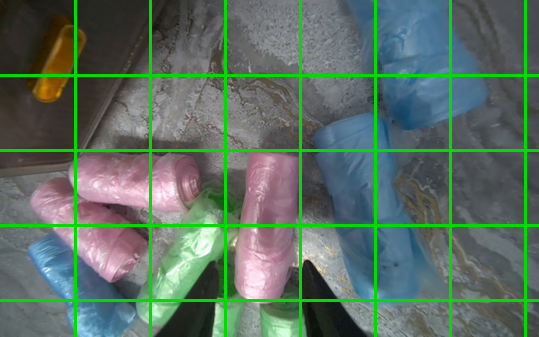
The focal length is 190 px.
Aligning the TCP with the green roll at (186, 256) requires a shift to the left.
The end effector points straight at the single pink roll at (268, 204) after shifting 0.00 meters right and 0.01 meters up.
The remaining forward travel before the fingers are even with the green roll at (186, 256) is 0.03 meters.
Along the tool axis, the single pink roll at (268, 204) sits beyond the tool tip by 0.04 meters.
